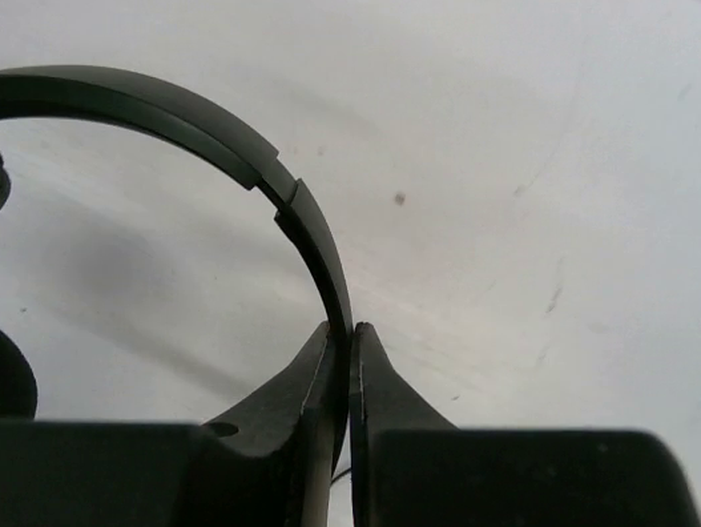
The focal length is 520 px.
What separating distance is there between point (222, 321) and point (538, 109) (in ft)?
0.77

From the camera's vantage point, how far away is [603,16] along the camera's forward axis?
13.17 inches

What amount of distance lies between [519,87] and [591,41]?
2.29 inches

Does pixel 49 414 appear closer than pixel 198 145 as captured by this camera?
No

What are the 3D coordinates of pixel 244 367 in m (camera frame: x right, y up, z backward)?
(-0.062, -0.061, -0.306)

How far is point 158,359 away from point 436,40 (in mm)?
259

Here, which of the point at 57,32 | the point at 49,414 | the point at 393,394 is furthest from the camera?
the point at 57,32

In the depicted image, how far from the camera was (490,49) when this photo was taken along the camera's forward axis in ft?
1.08

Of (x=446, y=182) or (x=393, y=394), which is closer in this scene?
(x=393, y=394)

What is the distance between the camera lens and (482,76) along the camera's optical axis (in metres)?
0.33

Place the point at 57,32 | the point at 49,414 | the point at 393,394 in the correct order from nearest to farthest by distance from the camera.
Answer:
the point at 393,394 → the point at 49,414 → the point at 57,32

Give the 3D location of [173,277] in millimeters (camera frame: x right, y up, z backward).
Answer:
(-104, -8, -310)

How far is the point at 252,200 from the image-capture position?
1.039 ft

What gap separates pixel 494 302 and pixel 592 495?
0.29m

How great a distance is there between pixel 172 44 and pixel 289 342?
0.20m

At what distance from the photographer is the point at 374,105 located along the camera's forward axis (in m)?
0.33

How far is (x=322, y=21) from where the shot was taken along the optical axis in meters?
0.33

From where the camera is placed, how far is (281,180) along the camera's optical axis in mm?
117

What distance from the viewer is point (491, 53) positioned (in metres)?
0.33

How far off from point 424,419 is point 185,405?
0.831 ft

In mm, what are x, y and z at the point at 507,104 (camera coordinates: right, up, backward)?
(99, 100, -327)

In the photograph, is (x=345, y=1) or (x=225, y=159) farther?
(x=345, y=1)

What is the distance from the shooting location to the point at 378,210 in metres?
0.32
